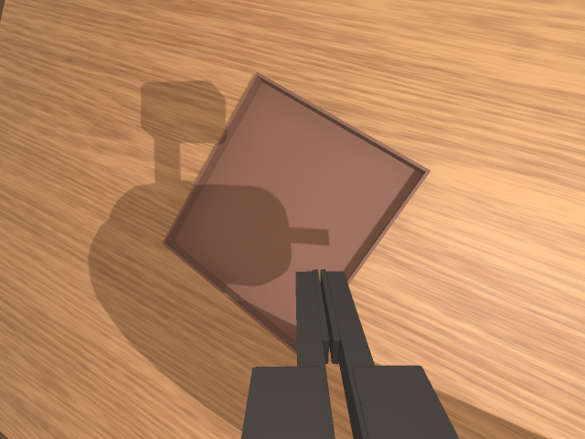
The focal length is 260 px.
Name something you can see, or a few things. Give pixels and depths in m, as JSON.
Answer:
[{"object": "tray", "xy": [288, 203], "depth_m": 0.216}]

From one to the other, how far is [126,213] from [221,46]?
18.3cm

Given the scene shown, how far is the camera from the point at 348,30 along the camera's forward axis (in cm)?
20.3

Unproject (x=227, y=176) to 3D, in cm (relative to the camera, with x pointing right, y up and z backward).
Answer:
(-5.7, 3.7, -23.0)

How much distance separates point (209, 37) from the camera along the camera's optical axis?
0.235m

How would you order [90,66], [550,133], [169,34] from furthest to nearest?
[90,66]
[169,34]
[550,133]

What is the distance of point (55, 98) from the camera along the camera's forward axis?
0.288m

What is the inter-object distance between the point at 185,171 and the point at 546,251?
0.931 ft

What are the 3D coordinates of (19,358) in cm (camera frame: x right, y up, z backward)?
(-32.3, -16.5, -31.1)

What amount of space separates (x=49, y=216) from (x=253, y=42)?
0.944 feet

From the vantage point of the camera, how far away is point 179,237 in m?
0.245

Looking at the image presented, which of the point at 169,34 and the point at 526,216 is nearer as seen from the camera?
the point at 526,216

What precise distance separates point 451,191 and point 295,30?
0.575ft

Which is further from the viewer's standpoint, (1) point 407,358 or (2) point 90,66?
(2) point 90,66

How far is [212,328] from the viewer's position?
0.789 feet

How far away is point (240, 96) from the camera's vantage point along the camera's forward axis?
0.750 feet

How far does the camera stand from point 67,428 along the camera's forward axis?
0.960 feet

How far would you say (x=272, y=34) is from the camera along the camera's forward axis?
220 mm
